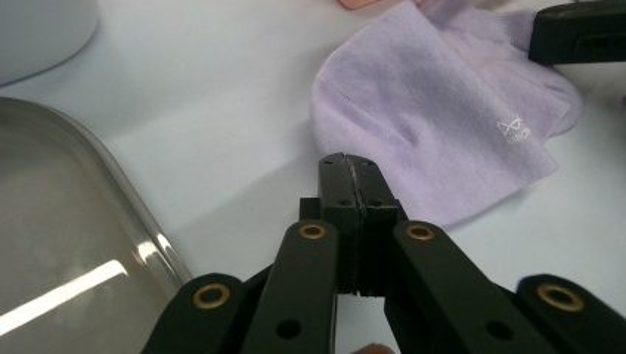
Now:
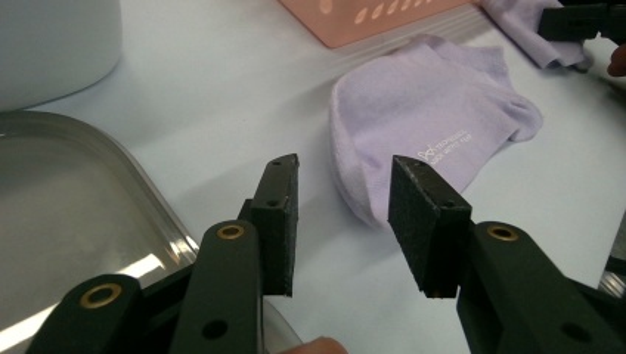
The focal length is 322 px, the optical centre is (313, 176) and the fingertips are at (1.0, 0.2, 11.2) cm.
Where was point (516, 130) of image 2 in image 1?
[564, 114]
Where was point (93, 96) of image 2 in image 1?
[65, 75]
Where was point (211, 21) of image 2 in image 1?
out of view
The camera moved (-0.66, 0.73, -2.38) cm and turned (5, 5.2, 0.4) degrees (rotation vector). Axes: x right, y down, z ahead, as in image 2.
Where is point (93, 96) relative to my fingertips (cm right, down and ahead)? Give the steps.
Match in image 1: (65, 75)
Lens distortion: small
With the camera's turn undone = (65, 75) rotated by (-5, -5.2, -0.4) degrees = (21, 100)
Shift in x = 21 - 93 = -72 px
Pixels from centre = 21 - 313 = -292 px
Depth = (focal length * move right - pixels from centre * move ahead) / shift = (322 * (-0.66) - (-292) * (-2.38)) / (-72) = (-212.52 - 694.96) / (-72) = -907.48 / (-72) = 12.6 cm
Right of the camera = (x - centre x) * depth / focal length = (93 - 313) * 12.6 / 322 = -8.6 cm
Down from the camera = (y - centre y) * depth / focal length = (96 - 176) * 12.6 / 322 = -3.1 cm
Offset = (right, down, depth) - fingertips = (-8.6, -3.1, 12.6) - (1.0, 0.2, 11.2) = (-9.6, -3.3, 1.4) cm
Would the fingertips close on that exact spot? no
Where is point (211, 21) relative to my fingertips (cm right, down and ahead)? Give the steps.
Match in image 1: out of view, so can't triangulate
Depth by eye: about 16.8 cm
Right of the camera = (x - centre x) * depth / focal length = (211 - 313) * 16.8 / 322 = -5.3 cm
Down from the camera = (y - centre y) * depth / focal length = (21 - 176) * 16.8 / 322 = -8.1 cm
Offset = (right, down, depth) - fingertips = (-5.3, -8.1, 16.8) - (1.0, 0.2, 11.2) = (-6.3, -8.3, 5.6) cm
Would the fingertips close on that exact spot? no
